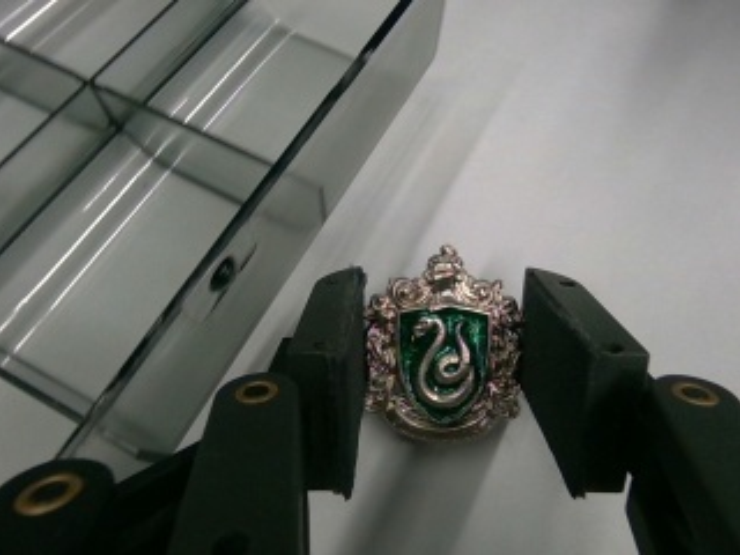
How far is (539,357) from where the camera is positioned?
84 mm

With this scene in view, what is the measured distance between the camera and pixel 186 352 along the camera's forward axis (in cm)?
8.6

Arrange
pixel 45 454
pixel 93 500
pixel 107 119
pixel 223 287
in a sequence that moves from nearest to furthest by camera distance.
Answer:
pixel 93 500 < pixel 223 287 < pixel 45 454 < pixel 107 119

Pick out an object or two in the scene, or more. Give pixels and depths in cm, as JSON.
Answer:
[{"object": "small silver crest badge", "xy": [442, 357], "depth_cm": 8.7}]

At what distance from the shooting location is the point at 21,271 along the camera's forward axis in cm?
12.3

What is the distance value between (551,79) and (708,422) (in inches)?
5.02

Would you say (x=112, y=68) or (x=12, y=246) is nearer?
(x=12, y=246)

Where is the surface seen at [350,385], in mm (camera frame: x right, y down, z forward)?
(-3, 16, 76)

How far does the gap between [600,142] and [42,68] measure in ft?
0.499

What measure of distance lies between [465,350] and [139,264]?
3.34 inches

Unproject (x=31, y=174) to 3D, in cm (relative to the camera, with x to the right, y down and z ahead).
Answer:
(-8.9, -2.7, 13.7)

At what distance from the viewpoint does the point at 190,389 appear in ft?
0.324

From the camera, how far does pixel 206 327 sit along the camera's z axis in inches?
3.50

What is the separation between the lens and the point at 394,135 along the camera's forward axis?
14.6 centimetres

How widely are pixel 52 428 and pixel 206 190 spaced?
6.5 centimetres

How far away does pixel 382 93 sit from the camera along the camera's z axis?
4.66 inches

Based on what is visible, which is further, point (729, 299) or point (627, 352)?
point (729, 299)

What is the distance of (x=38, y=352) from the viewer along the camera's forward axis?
11.8cm
